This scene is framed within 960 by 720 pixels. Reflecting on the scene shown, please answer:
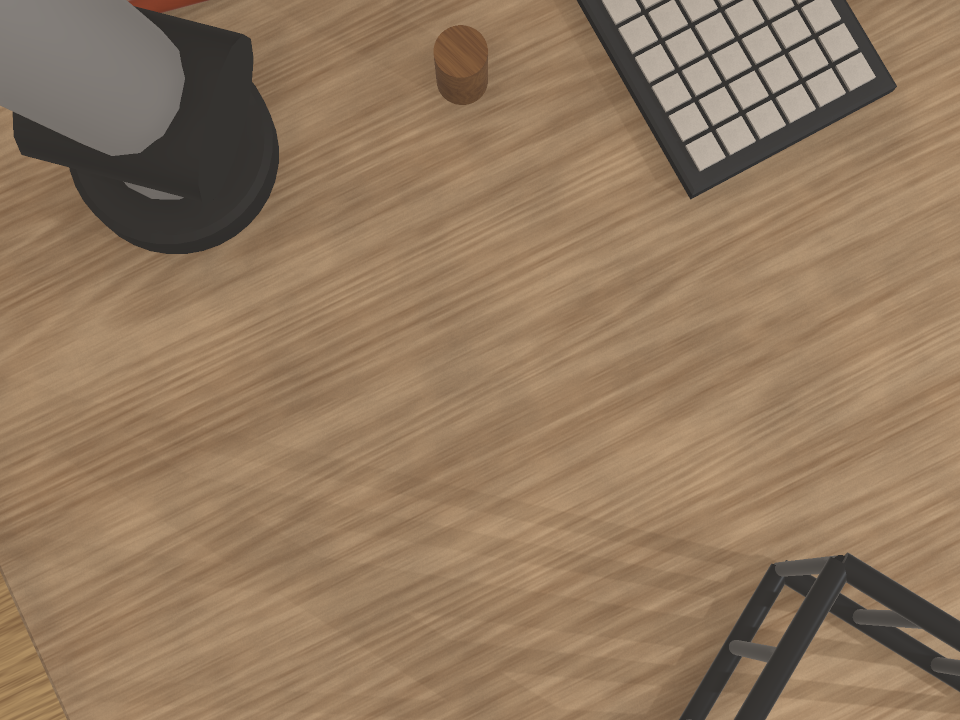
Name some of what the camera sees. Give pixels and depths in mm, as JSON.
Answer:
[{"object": "cylinder", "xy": [461, 64], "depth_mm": 901}]

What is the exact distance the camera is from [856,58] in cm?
93.5

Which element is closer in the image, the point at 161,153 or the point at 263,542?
the point at 161,153

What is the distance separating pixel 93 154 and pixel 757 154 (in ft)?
1.179

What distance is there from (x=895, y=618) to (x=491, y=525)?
225mm

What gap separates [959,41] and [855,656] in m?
0.348

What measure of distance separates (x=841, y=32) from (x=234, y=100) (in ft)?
1.120

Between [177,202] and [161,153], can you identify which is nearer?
[161,153]

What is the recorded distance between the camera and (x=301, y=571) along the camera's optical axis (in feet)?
3.001

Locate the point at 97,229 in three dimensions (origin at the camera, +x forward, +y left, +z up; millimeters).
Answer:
(942, 213, 73)

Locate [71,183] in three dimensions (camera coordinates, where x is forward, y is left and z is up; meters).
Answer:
(0.945, 0.228, 0.099)

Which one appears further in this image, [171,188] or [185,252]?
[185,252]

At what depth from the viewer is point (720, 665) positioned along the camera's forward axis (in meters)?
0.893

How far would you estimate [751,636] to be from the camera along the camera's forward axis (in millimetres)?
897

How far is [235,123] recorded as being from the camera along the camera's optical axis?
850 mm

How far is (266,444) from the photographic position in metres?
0.924

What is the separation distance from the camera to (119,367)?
36.65 inches

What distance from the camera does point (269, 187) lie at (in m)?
0.931
